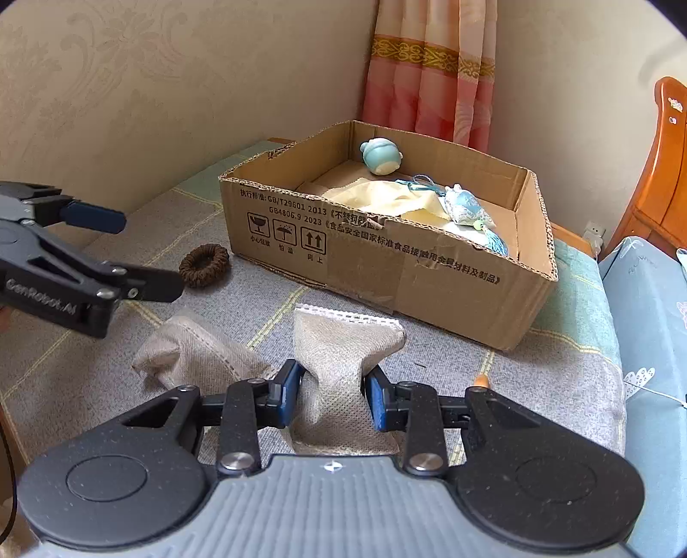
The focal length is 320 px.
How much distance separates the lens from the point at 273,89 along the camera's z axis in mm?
474

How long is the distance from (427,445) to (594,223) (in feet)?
4.402

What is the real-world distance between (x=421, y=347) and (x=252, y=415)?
0.167 metres

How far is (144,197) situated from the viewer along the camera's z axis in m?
0.361

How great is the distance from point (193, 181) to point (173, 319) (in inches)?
10.40

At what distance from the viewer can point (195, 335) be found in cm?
19.3

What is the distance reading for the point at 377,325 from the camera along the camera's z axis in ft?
0.476

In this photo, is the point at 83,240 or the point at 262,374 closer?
the point at 262,374

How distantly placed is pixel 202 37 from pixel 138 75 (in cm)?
11.1

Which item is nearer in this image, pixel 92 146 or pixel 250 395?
pixel 250 395

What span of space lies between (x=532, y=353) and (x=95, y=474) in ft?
0.884

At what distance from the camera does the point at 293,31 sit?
1.403ft

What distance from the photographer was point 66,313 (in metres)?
0.091

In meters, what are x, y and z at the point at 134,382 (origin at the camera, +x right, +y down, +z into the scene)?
(-0.138, 0.060, 0.185)

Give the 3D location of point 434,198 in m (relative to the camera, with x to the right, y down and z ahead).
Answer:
(0.098, -0.095, 0.291)

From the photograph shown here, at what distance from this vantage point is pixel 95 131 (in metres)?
0.252

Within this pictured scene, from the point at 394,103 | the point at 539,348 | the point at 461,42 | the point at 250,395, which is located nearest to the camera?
the point at 250,395

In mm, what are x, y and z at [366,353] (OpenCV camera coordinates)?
(13, 23, 127)

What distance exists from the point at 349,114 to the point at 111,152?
2.055 ft

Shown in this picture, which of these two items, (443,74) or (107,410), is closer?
(107,410)

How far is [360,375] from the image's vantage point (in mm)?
117

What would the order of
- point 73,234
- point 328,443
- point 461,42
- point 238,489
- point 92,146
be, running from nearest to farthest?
point 238,489 → point 328,443 → point 92,146 → point 73,234 → point 461,42

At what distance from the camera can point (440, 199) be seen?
1.020ft
